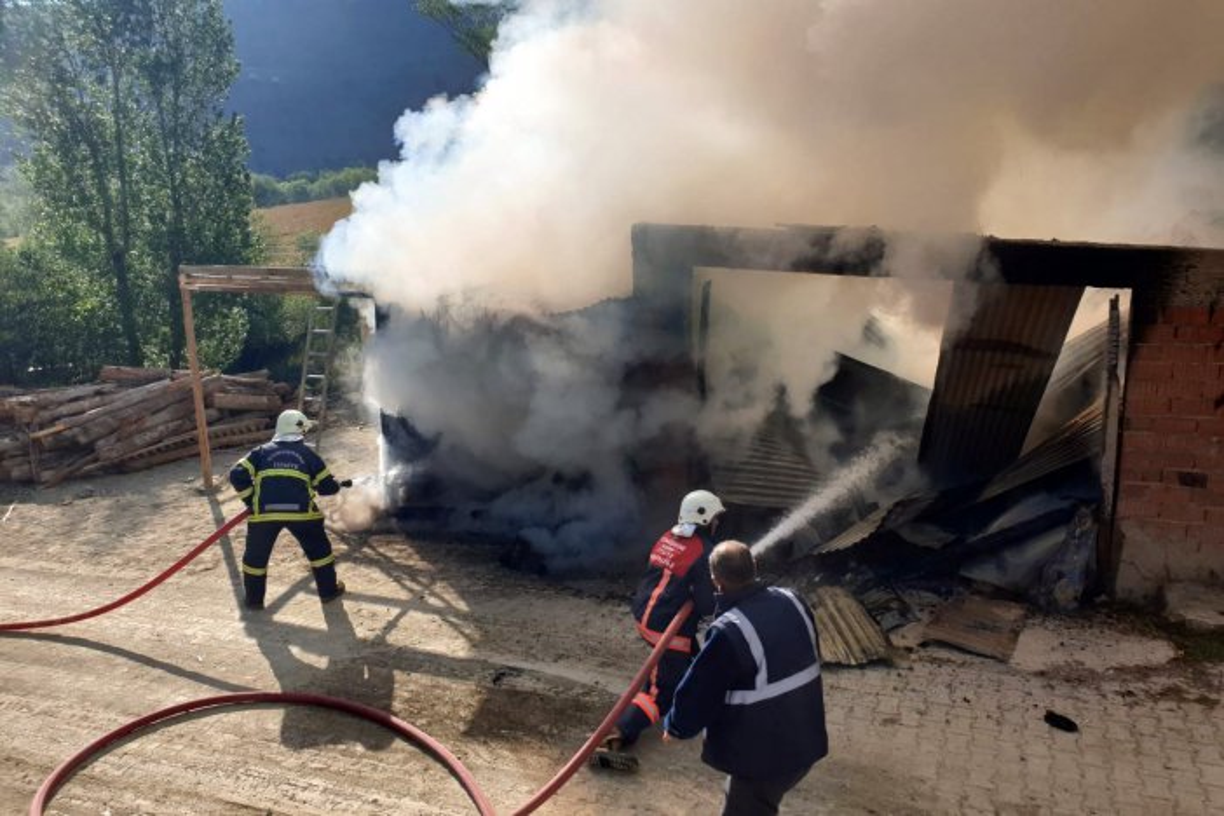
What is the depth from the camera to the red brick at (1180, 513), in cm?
603.9
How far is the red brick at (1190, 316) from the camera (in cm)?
589.8
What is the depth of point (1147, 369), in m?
6.01
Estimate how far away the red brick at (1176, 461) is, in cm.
602.3
